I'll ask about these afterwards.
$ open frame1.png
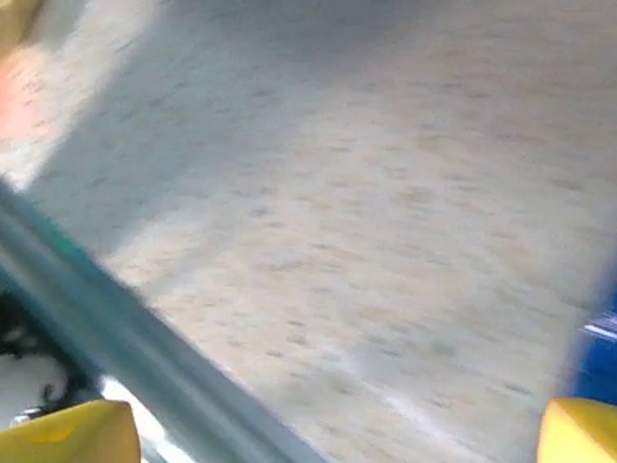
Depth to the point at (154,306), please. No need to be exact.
~0.31 metres.

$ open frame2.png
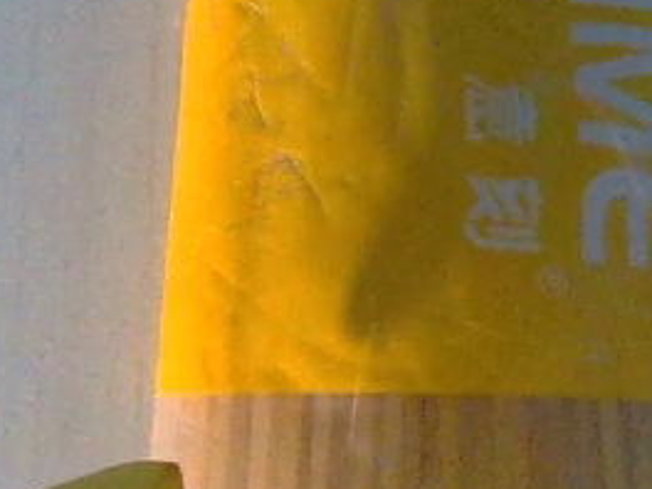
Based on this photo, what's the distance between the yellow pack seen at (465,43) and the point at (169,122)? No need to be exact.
~0.05 metres.

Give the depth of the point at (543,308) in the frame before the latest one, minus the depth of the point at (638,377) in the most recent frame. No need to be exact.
0.10 metres.

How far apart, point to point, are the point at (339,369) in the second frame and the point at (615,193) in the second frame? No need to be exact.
~0.04 metres.

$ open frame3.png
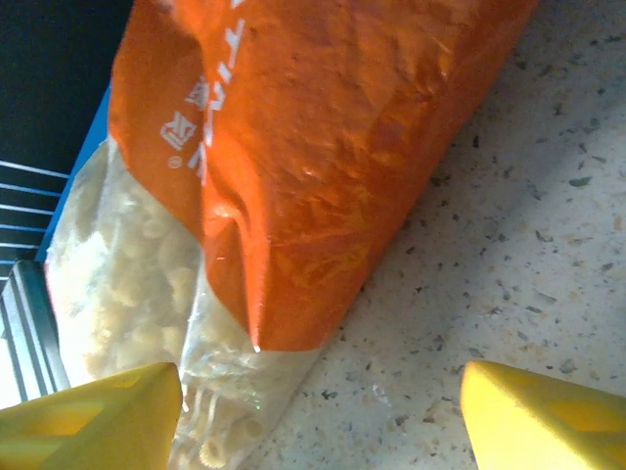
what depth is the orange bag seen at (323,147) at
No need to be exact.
~0.09 metres.

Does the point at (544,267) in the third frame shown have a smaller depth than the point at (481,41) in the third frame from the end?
Yes.

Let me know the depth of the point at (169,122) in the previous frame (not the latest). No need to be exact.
~0.14 metres.

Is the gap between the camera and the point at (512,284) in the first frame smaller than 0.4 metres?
Yes.

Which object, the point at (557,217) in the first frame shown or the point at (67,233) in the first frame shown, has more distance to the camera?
The point at (67,233) in the first frame shown.

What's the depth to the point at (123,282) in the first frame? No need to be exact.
~0.32 metres.

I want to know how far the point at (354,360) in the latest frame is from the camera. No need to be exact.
~0.13 metres.

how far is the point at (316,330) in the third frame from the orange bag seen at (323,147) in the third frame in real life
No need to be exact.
~0.05 metres.

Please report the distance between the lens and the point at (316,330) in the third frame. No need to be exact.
~0.11 metres.

